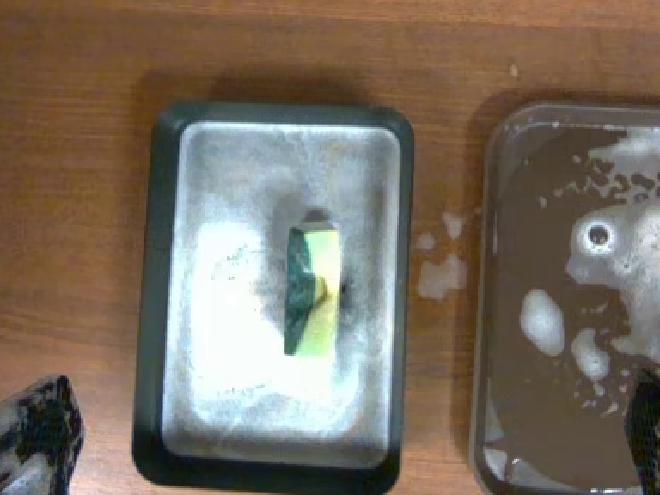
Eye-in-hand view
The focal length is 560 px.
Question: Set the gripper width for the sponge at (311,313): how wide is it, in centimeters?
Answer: ~3.6 cm

